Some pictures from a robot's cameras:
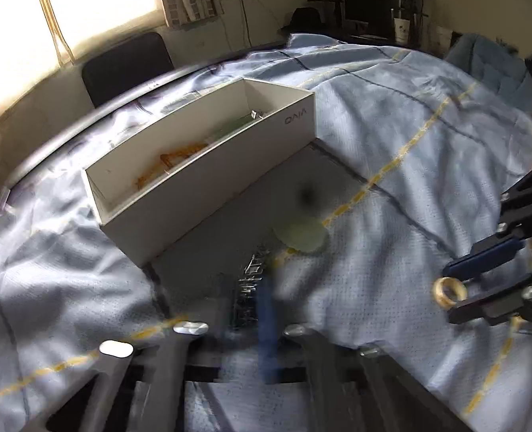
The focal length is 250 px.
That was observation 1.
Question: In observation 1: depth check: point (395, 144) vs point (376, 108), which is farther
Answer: point (376, 108)

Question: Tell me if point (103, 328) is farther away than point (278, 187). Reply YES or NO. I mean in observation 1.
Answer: NO

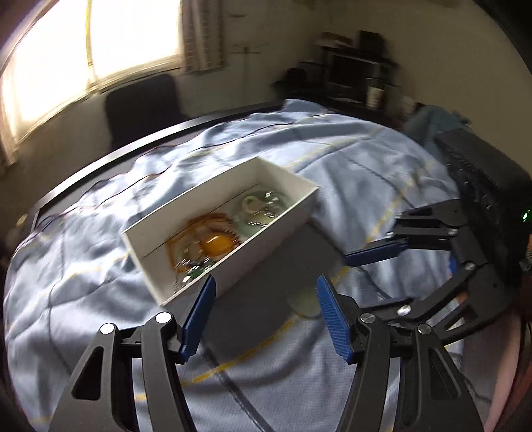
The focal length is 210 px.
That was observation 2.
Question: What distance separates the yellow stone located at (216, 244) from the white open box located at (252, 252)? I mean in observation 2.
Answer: 43 mm

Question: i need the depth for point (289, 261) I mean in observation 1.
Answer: 139 mm

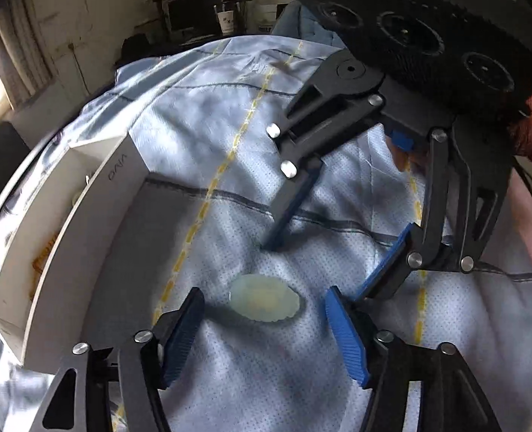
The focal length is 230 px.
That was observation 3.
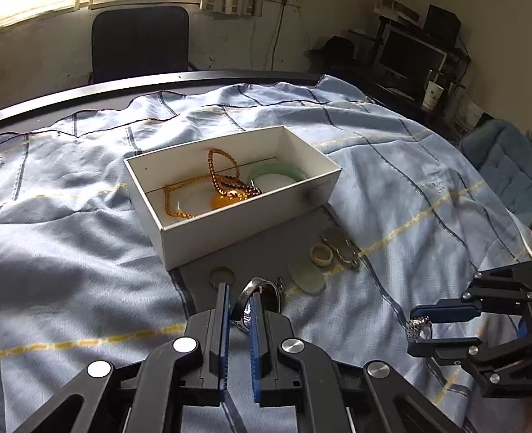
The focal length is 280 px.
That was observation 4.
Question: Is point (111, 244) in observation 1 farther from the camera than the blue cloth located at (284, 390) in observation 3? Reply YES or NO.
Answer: YES

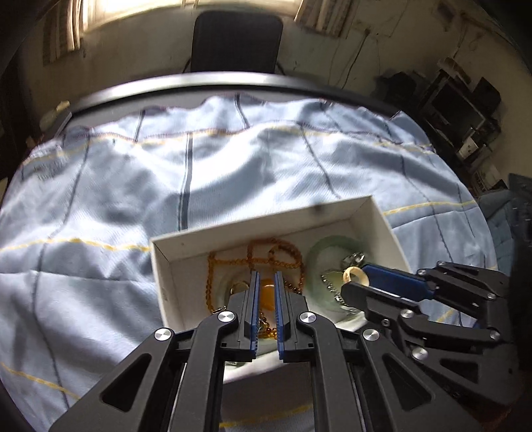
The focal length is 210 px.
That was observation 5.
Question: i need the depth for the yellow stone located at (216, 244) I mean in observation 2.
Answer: 196 mm

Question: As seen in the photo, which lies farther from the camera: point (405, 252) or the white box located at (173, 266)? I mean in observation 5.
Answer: point (405, 252)

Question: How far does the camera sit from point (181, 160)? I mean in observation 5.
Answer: 208 mm

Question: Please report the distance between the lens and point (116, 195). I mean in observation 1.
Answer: 195 mm

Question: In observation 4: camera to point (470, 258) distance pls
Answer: 283 mm

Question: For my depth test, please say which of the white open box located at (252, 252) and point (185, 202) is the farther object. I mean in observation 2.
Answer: point (185, 202)

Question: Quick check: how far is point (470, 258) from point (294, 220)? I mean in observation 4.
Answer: 243 mm

